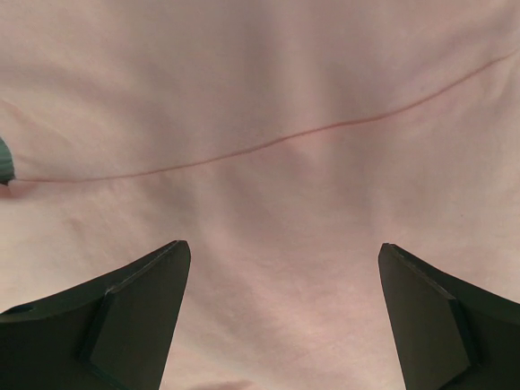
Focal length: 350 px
(1) How much lateral travel brings the tool tip in line with the pink cloth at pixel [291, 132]? Reply in plain English.
Solution: Close to 0.4 centimetres right.
(2) Along the line the hand is pointing, how far ahead of the fingertips does the pink cloth lie? Reply in plain English.
Solution: That'd be 4.0 centimetres.
